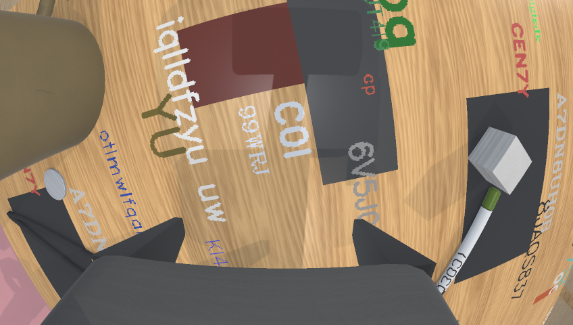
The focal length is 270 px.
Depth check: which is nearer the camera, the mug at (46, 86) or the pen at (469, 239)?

The mug

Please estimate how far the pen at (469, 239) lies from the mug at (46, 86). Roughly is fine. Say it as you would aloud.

Twenty-five centimetres

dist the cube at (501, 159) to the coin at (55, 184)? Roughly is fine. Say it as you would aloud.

Twenty-eight centimetres

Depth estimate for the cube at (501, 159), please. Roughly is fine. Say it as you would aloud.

Eleven centimetres

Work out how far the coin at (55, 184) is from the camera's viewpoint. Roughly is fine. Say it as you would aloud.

Fourteen centimetres

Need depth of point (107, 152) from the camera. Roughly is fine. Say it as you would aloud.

Fourteen centimetres

